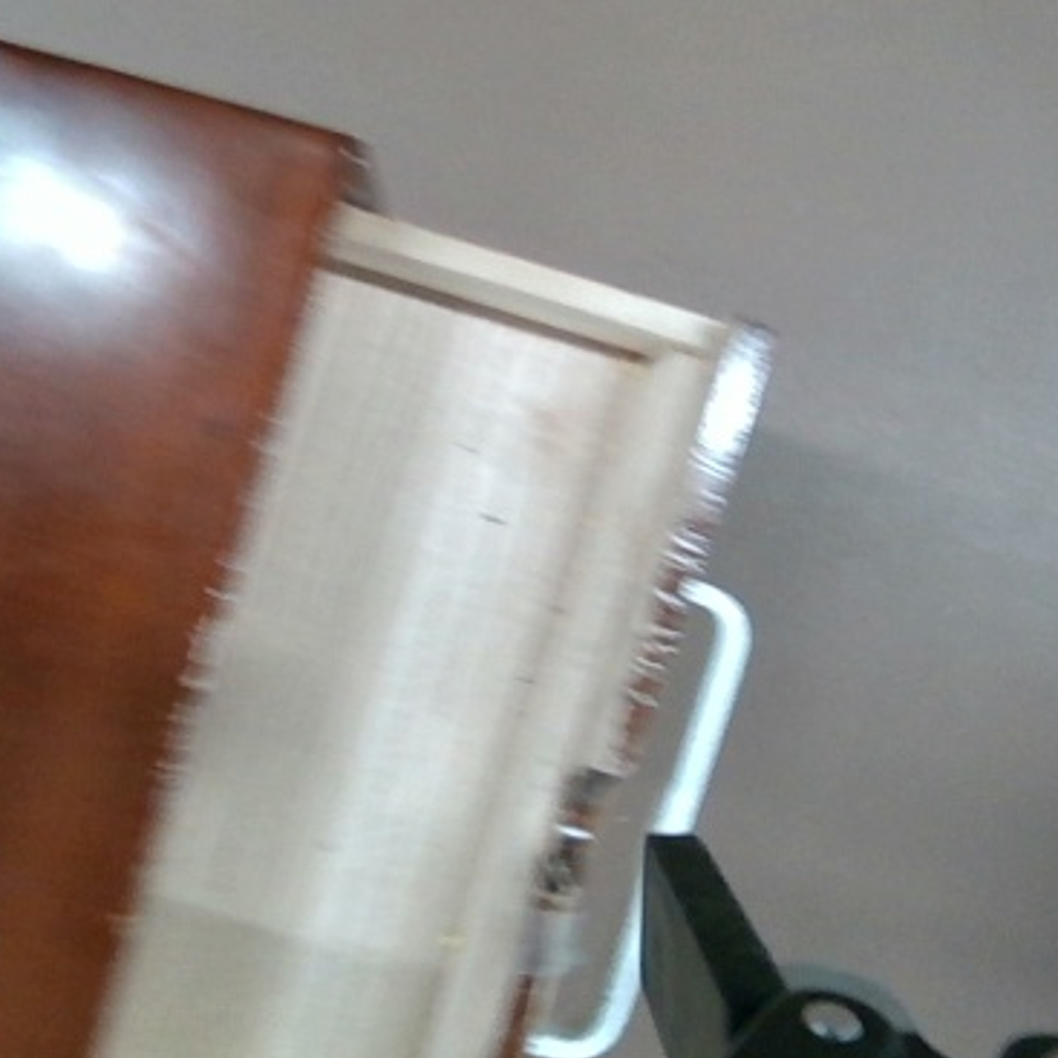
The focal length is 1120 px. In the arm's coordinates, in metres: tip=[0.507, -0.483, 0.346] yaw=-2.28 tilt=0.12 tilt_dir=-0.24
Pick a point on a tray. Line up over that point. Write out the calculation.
Tray: at (405, 716)
Going straight down, the gripper lands at: (391, 654)
Gap right in the image ≈ 0.004 m
Gap up in the image ≈ -0.022 m
Image right, in the arm's axes = (cos(yaw), sin(yaw)) = (cos(-2.28), sin(-2.28)) = (-0.651, -0.759)
Image up, in the arm's axes = (-sin(yaw), cos(yaw)) = (0.759, -0.651)
Move = gap right * image right + gap up * image up = 0.004 * (-0.651, -0.759) + (-0.022) * (0.759, -0.651) = (-0.019, 0.011) m
New position = tip + move = (0.507, -0.483) + (-0.019, 0.011) = (0.488, -0.472) m
Length of the move = sqrt((-0.019)^2 + 0.011^2) = 0.022 m
Lined up before the move (within 0.02 m)? 0.022 >= 0.02, so no
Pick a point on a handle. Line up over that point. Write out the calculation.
Handle: at (693, 774)
Going straight down, the gripper lands at: (391, 654)
Gap right in the image ≈ 0.132 m
Gap up in the image ≈ -0.075 m
Image right, in the arm's axes = (cos(yaw), sin(yaw)) = (cos(-2.28), sin(-2.28)) = (-0.651, -0.759)
Image up, in the arm's axes = (-sin(yaw), cos(yaw)) = (0.759, -0.651)
Move = gap right * image right + gap up * image up = 0.132 * (-0.651, -0.759) + (-0.075) * (0.759, -0.651) = (-0.143, -0.051) m
New position = tip + move = (0.507, -0.483) + (-0.143, -0.051) = (0.364, -0.534) m
Length of the move = sqrt((-0.143)^2 + (-0.051)^2) = 0.152 m
Lined up before the move (within 0.02 m)? 0.152 >= 0.02, so no
